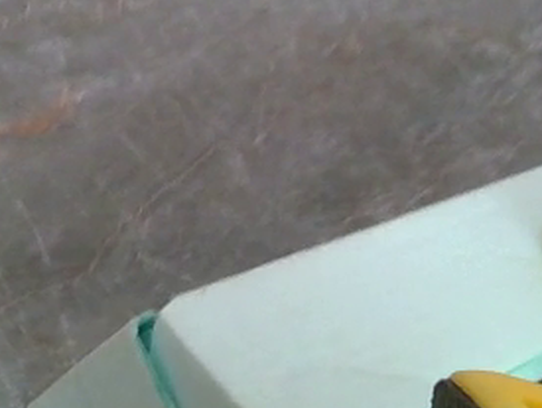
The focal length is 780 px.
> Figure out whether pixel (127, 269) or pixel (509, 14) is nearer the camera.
pixel (127, 269)
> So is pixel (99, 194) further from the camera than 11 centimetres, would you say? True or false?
true
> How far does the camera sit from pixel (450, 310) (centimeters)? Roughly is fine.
15
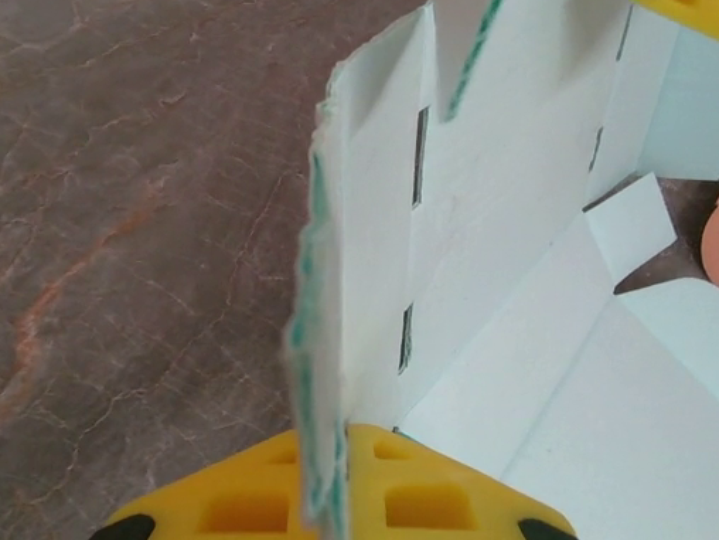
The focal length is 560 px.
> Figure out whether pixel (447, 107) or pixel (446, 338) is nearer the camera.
pixel (447, 107)
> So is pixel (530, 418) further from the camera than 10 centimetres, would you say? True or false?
true
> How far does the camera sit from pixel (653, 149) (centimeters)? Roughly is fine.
26
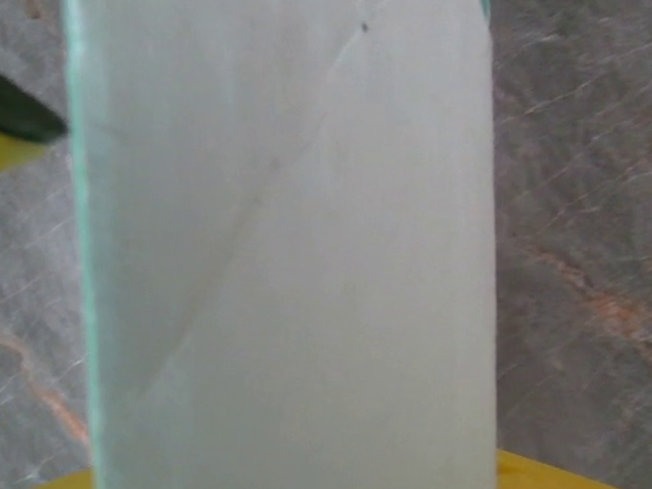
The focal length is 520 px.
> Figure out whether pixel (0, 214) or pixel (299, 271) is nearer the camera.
pixel (299, 271)
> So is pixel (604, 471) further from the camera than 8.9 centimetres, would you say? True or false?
true
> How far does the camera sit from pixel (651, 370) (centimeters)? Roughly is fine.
14
